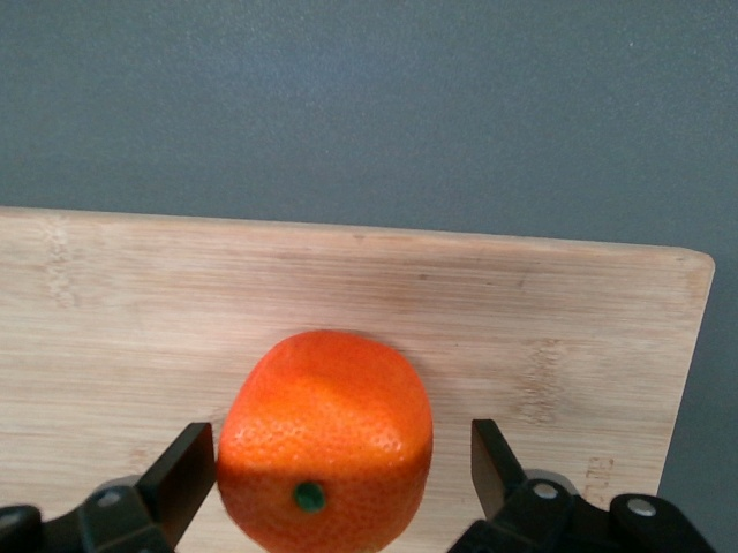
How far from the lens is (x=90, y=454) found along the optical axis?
186mm

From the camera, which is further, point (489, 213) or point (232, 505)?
point (489, 213)

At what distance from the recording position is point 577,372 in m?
0.17

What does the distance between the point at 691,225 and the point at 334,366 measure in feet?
0.47

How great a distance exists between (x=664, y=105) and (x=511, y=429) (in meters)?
0.13

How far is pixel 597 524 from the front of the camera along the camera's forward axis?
10.0 cm

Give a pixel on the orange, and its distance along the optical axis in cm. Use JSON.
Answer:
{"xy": [328, 438], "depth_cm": 12.2}

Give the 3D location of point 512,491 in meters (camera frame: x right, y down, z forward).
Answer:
(0.035, 0.053, 0.111)

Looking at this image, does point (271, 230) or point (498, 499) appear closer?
point (498, 499)

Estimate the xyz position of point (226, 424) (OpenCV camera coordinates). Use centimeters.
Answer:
(-4.4, 4.3, 13.3)

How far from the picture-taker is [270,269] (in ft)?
0.54

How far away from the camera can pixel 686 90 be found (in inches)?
6.14

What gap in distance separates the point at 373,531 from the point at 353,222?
10.3cm

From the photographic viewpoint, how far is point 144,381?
0.580ft

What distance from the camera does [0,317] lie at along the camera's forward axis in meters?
0.17

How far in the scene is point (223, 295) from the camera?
0.17 meters

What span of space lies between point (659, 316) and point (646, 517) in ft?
0.30

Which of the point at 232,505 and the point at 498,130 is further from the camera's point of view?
the point at 498,130
